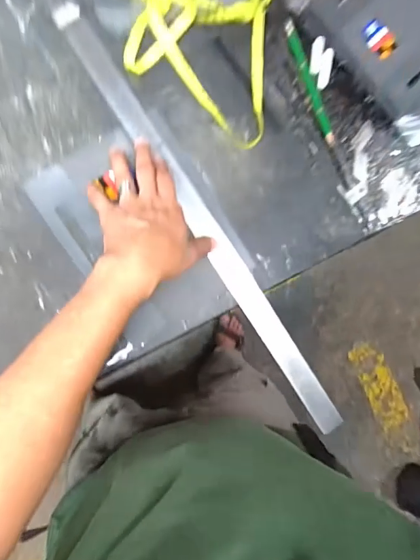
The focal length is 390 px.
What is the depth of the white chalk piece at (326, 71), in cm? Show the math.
Endpoints: (329, 47), (321, 90)
Actual size ~ 5.7 cm
Size in the image = sqrt((329 - 321)**2 + (90 - 47)**2) = 44 px
Depth = focal length * actual size / size in the image = 390 * 5.7 / 44 = 50.5 cm
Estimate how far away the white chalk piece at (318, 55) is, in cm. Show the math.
Endpoints: (319, 35), (315, 74)
Actual size ~ 5.0 cm
Size in the image = sqrt((319 - 315)**2 + (74 - 35)**2) = 39 px
Depth = focal length * actual size / size in the image = 390 * 5.0 / 39 = 50.0 cm
